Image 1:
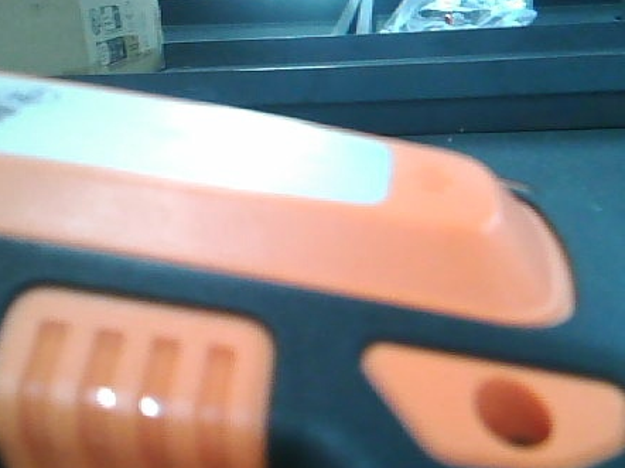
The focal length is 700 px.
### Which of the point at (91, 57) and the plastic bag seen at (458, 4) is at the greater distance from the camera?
plastic bag seen at (458, 4)

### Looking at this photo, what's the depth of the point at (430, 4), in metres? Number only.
1.436

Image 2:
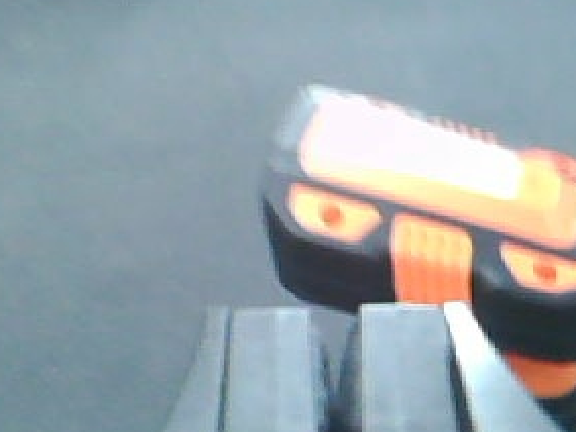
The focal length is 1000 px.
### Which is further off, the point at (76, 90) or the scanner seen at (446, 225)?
point at (76, 90)

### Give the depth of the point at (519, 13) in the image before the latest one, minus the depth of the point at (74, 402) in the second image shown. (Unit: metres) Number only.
0.887

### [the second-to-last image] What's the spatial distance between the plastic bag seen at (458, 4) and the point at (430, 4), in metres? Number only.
0.063

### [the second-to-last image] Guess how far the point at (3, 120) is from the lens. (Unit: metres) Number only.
0.084

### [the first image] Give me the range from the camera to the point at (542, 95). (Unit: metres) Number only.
0.716

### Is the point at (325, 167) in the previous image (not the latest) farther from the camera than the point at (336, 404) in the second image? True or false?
false

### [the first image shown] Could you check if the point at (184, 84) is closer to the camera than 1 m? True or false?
true

